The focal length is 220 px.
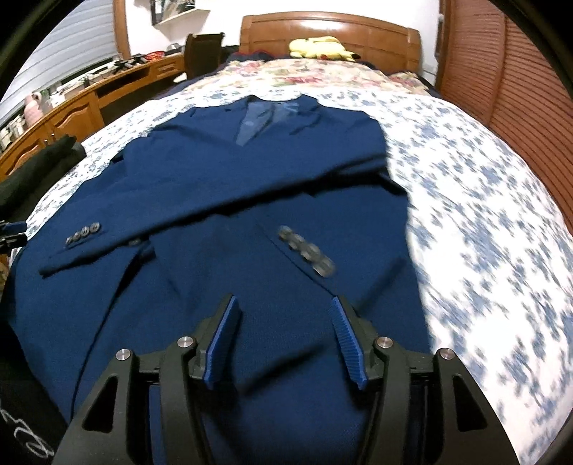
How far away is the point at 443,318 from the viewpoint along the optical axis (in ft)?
0.44

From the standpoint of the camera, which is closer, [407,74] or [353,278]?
[353,278]

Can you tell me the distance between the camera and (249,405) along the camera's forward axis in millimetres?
93

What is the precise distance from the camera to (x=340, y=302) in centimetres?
10.5

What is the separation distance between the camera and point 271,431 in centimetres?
8.2

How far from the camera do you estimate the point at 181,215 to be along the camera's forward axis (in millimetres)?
180

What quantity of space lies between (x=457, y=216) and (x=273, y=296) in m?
0.26

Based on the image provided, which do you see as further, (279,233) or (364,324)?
(279,233)

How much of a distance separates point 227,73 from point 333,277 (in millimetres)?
1368

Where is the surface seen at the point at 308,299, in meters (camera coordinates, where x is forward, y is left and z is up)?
(0.130, -0.013, -0.035)

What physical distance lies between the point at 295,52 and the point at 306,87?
0.82 m

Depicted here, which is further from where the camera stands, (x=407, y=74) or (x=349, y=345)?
(x=407, y=74)

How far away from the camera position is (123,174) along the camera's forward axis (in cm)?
25.5

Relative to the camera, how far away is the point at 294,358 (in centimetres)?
10.5

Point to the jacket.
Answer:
[250,171]

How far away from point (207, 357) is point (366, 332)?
2.48 inches

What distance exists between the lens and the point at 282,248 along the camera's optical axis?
160 millimetres

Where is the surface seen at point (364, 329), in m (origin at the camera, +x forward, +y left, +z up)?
(0.083, -0.032, -0.037)

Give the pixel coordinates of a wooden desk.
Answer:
[89,104]
